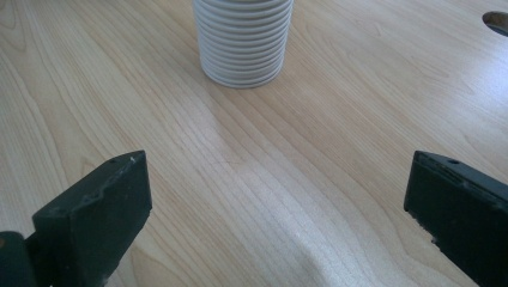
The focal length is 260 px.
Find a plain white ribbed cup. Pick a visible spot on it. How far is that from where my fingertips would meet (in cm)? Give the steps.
Where the fingertips would meet: at (274, 158), depth ~ 11.2 cm
Plain white ribbed cup: at (242, 26), depth ~ 16.9 cm
Ahead = object depth - fingertip depth = 16.9 - 11.2 = 5.7 cm
Right of the fingertips ~ -1.6 cm
Down from the fingertips ~ -8.2 cm
Straight-line distance = sqrt(ahead**2 + right**2 + down**2) = sqrt(5.7**2 + (-1.6)**2 + (-8.2)**2) = 10.1 cm
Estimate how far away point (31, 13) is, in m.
0.26
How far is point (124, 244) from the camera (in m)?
0.07
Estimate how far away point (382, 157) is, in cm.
18.6
